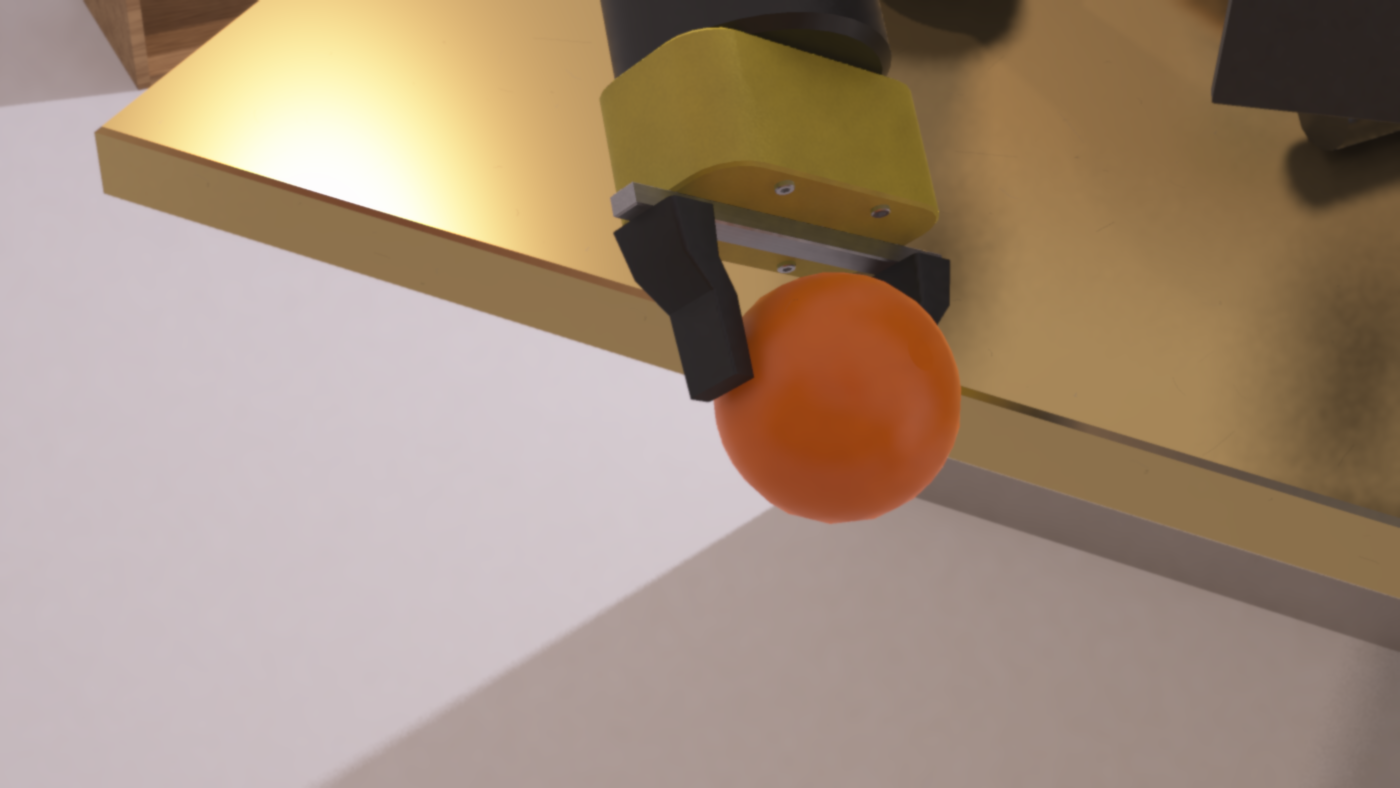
The point at column 901, row 524 has a depth from the camera of 1.95 m.
The real-world distance between the point at column 533, row 345 and the point at column 901, row 524 is approximately 0.40 m.
Looking through the camera, the point at column 533, row 345 is about 2.13 m away.
Measured from the camera, the point at column 911, row 84 is 0.85 m away.
distance from the point at column 99, row 62 to the point at column 911, row 84 is roughly 1.80 m
The camera is separated from the point at column 849, row 137 by 0.57 m.
